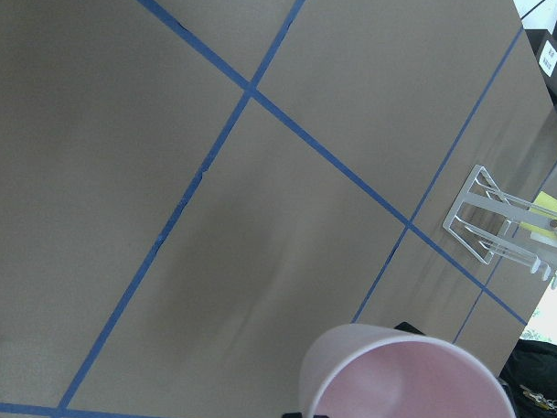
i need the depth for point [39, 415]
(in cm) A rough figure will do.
It's 43 cm away.

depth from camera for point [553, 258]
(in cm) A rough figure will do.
Somewhere near 84 cm.

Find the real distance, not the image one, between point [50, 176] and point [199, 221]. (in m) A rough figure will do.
Just about 0.16 m.

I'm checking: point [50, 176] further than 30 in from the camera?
no

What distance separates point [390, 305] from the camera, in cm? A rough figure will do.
About 76 cm.

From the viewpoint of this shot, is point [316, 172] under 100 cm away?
yes

